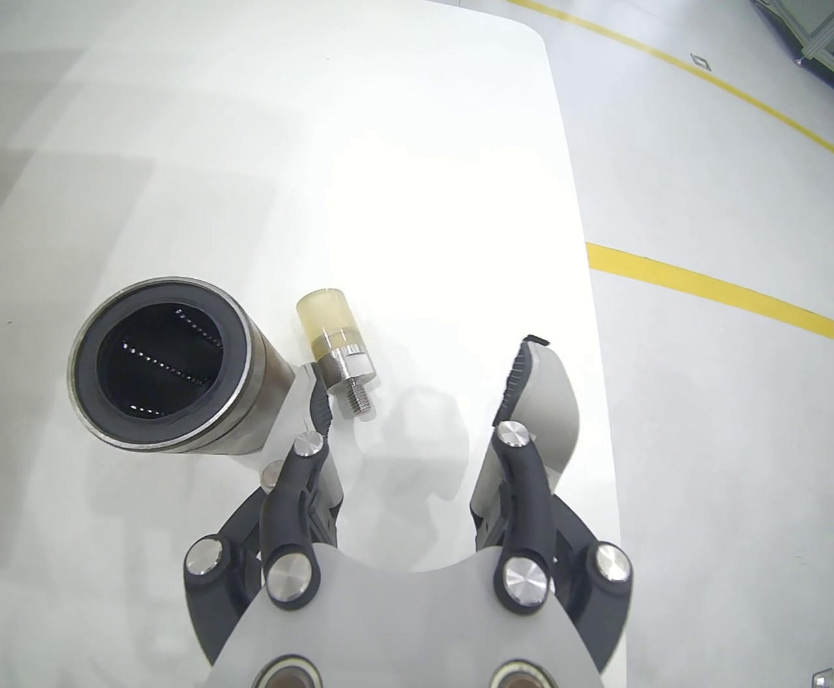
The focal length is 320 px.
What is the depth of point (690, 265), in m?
1.11
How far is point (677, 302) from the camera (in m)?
1.05
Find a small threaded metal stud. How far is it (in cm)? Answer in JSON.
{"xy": [335, 345], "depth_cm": 15.0}
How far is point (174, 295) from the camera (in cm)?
9.2
